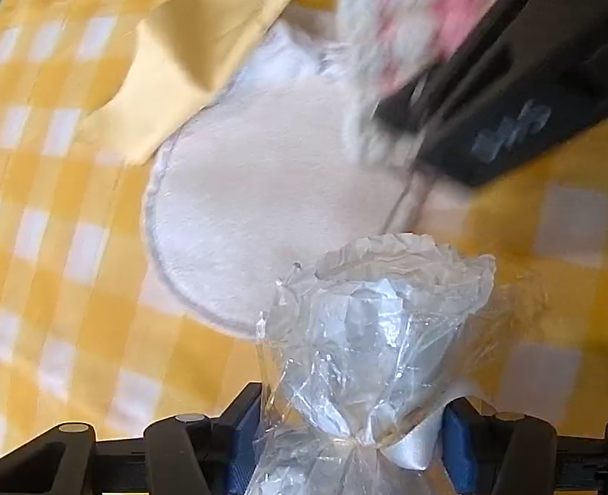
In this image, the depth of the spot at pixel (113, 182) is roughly 24 cm.
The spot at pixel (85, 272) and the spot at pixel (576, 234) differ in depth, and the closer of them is the spot at pixel (576, 234).
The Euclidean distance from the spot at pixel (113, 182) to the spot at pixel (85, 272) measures 4 cm.
